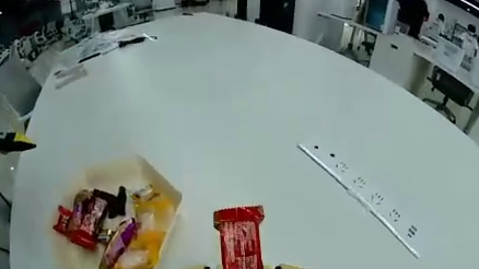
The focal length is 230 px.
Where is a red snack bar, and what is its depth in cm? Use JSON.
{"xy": [241, 265], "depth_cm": 13.5}
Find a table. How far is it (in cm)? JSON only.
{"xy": [259, 112], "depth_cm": 49.3}
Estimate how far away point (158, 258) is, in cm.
23.1
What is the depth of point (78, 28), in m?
3.746
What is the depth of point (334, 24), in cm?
254.0
